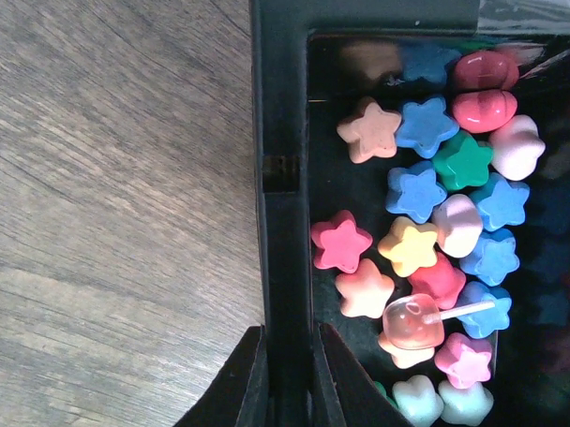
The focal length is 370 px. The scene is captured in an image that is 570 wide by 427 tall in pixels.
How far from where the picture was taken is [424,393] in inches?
6.05

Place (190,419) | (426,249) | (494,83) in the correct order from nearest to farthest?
1. (190,419)
2. (494,83)
3. (426,249)

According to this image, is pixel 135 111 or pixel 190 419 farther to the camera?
pixel 135 111

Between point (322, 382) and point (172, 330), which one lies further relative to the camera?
point (172, 330)

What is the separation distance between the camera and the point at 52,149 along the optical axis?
13.7 cm

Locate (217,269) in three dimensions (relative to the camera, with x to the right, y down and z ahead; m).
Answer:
(-0.028, 0.023, 0.150)

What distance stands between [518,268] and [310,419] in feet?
0.39

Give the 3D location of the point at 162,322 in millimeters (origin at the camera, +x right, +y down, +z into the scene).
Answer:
(-50, 45, 151)

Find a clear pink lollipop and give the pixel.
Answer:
(412, 322)

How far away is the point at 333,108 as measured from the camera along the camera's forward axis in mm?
137

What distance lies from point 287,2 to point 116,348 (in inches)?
5.70

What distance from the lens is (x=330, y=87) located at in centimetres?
11.5

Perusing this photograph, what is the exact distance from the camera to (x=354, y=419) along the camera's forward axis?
5.2cm

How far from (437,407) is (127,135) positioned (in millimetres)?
169

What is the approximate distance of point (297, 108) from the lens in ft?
0.23

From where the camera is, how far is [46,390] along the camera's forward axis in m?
0.15

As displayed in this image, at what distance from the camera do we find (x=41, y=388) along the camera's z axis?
5.91 inches

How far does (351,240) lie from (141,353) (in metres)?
0.10
